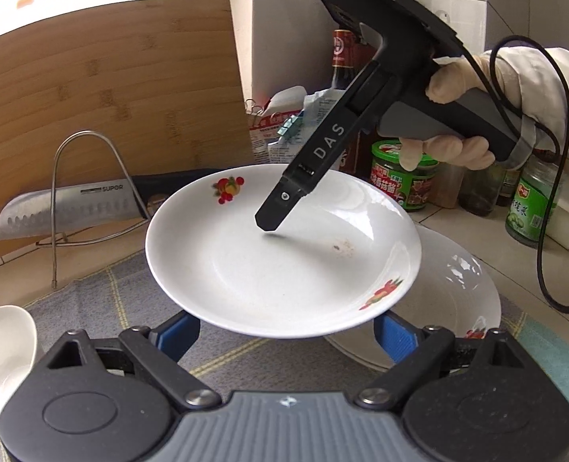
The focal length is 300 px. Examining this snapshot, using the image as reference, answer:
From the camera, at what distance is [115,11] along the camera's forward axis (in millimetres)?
227

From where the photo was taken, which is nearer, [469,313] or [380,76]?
[380,76]

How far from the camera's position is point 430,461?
3.6 cm

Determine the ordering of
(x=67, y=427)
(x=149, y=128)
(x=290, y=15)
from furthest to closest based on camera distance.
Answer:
(x=290, y=15)
(x=149, y=128)
(x=67, y=427)

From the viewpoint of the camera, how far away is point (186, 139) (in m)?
0.310

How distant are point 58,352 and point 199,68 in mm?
327

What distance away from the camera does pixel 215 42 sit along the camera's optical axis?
30.5 centimetres

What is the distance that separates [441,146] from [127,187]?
0.926ft

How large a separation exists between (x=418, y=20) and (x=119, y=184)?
0.943 ft

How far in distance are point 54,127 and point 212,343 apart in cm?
26.3

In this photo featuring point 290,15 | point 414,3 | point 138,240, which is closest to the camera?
point 414,3

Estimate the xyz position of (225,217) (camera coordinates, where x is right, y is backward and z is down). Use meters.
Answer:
(-0.042, -0.209, -0.010)

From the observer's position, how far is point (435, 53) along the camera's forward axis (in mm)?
140

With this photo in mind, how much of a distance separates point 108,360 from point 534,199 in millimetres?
486

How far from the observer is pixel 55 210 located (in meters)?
0.231

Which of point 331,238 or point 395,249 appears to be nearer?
point 395,249

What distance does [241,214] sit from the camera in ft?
0.705

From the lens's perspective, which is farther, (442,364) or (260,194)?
(260,194)

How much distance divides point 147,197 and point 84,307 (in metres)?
0.129

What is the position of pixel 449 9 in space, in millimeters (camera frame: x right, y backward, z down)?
(269, -332, -371)

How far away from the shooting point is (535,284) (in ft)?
0.895

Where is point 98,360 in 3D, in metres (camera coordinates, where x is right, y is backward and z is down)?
(-0.055, -0.070, 0.038)

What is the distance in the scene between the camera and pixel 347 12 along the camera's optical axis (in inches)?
5.20
